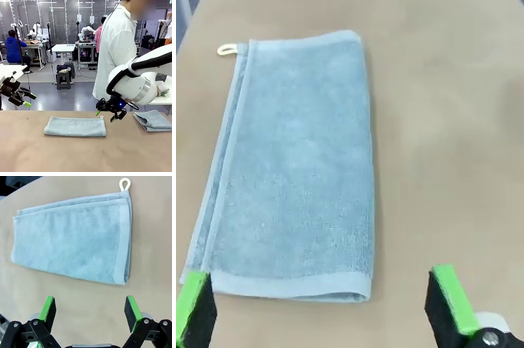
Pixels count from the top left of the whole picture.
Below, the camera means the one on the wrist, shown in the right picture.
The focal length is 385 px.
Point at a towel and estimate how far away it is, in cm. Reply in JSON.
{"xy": [289, 166], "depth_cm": 40.8}
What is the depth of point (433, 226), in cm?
37.1
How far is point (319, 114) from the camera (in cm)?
44.8
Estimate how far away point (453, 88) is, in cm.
48.1
